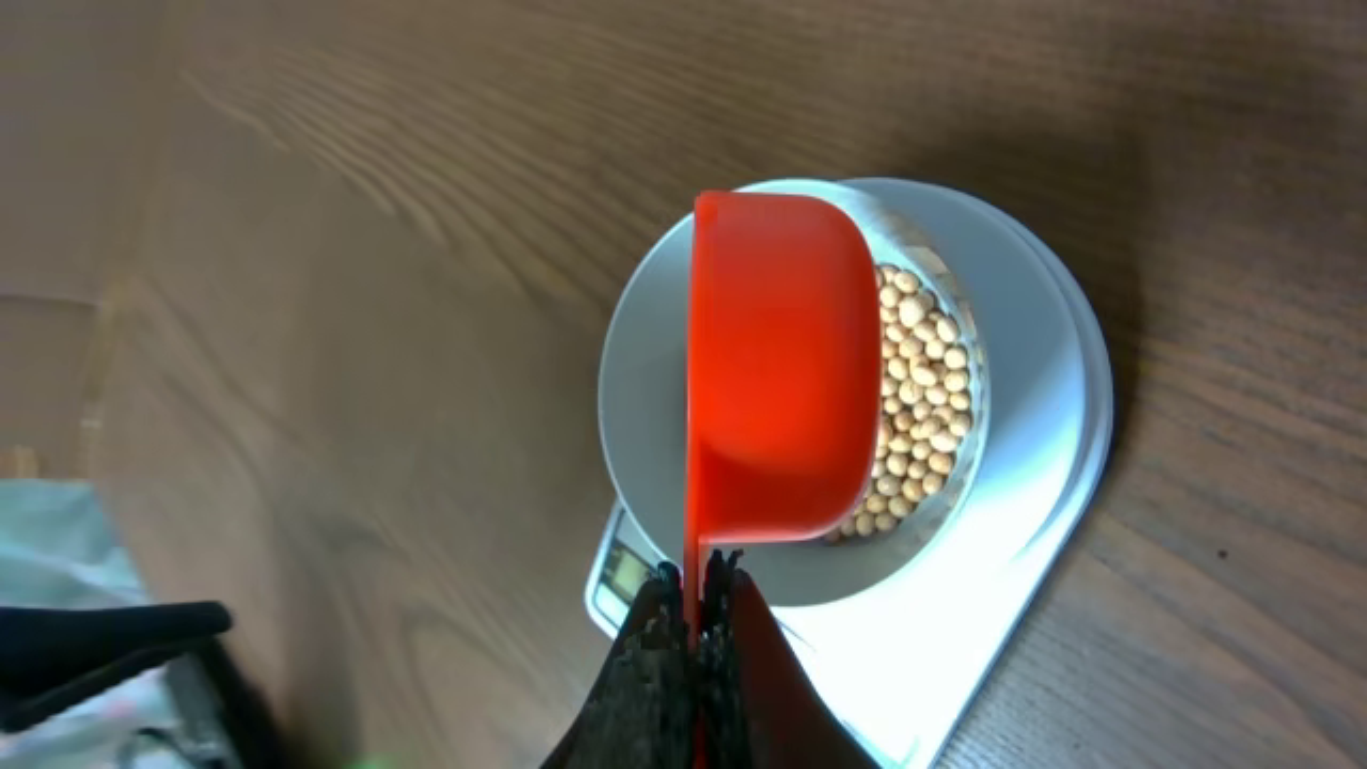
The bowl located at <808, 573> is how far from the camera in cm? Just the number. 20
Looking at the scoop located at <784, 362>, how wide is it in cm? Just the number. 3
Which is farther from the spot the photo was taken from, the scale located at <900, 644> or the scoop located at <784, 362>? scale
